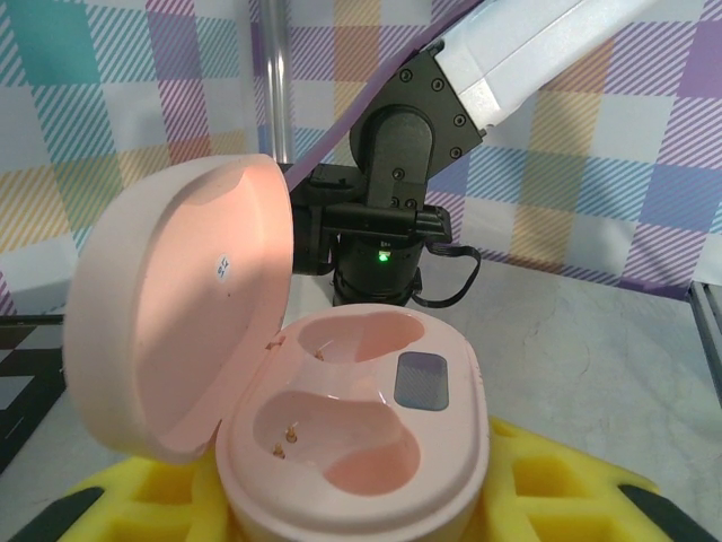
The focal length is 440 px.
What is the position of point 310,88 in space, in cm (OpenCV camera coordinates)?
(-8.3, -34.6, 83.3)

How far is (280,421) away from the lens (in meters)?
0.066

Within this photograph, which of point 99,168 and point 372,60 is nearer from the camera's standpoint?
point 99,168

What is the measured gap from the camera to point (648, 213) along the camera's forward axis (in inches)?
25.55

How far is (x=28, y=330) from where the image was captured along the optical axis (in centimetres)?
43.0

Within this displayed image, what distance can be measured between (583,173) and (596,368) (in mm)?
342

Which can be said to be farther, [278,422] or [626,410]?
[626,410]

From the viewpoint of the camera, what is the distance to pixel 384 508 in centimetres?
5.0

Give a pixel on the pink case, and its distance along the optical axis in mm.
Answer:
(351,442), 64 mm

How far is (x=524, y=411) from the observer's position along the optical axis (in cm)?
40.1

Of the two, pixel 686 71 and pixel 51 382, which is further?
pixel 686 71

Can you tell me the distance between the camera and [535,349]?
48.9 cm

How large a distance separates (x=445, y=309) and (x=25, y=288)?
518 mm

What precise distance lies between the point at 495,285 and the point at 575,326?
5.02 inches

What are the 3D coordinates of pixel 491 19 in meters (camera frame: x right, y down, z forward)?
(0.070, -0.129, 0.224)

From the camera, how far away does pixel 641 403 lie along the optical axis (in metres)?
0.413

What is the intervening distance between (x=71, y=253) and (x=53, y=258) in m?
0.023

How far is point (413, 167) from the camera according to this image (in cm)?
24.4
